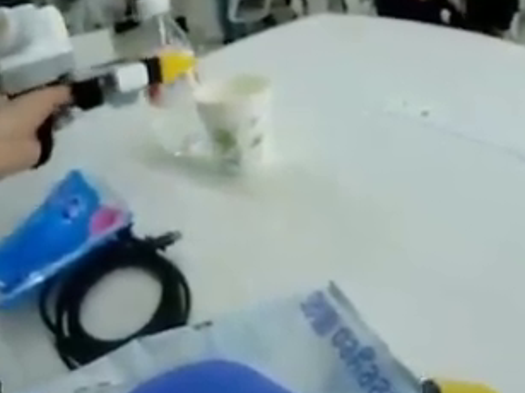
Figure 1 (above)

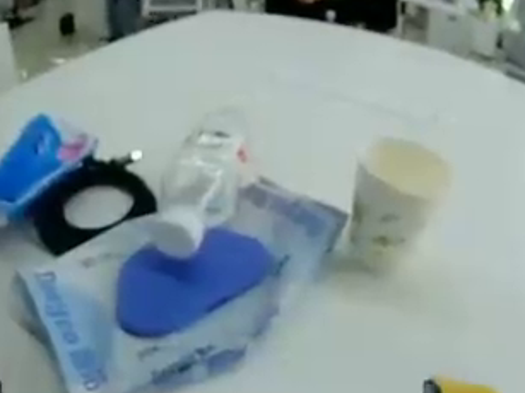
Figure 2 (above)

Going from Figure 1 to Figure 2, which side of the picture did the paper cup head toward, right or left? right
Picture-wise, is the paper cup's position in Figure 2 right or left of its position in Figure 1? right
